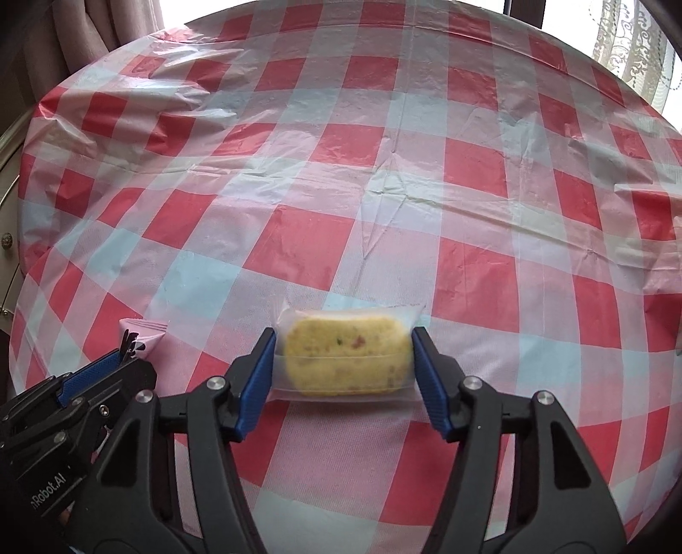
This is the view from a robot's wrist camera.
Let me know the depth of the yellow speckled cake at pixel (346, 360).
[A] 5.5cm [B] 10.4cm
B
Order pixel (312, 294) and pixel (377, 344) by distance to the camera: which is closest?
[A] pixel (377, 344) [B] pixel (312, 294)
A
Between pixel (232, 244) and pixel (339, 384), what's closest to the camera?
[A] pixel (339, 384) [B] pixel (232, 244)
A
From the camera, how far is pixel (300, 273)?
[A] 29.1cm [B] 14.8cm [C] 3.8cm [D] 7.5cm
B
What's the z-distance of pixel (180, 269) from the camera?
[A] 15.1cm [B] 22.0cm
A
